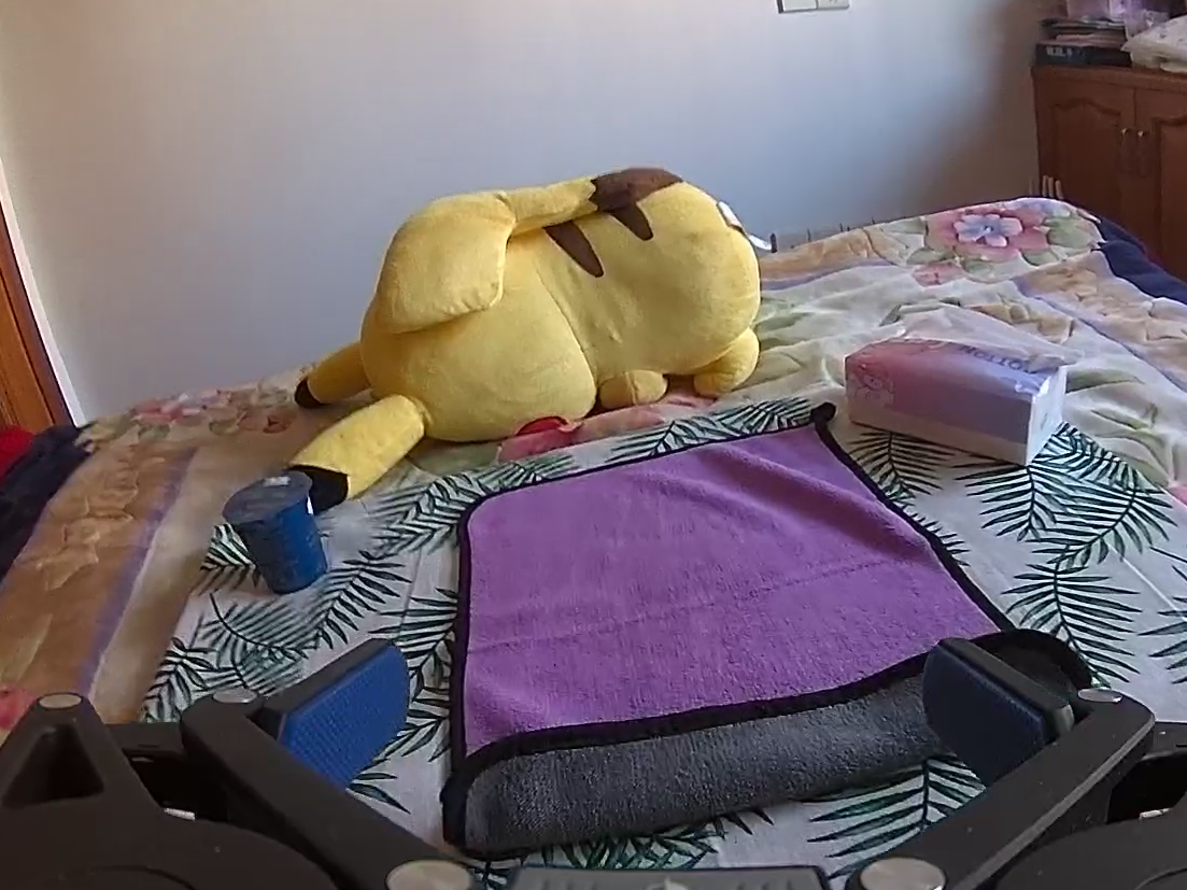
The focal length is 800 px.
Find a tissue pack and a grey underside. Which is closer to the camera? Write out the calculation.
Tissue pack: at (955, 386), depth: about 54.7 cm
Grey underside: at (695, 765), depth: about 32.1 cm
Compare the depths: 32.1 < 54.7
Closer: grey underside
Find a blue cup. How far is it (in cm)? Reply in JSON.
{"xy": [282, 532], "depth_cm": 49.6}
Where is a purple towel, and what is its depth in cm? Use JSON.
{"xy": [695, 564], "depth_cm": 48.3}
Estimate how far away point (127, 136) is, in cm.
136.6
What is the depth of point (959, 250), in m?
1.012
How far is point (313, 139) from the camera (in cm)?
149.5
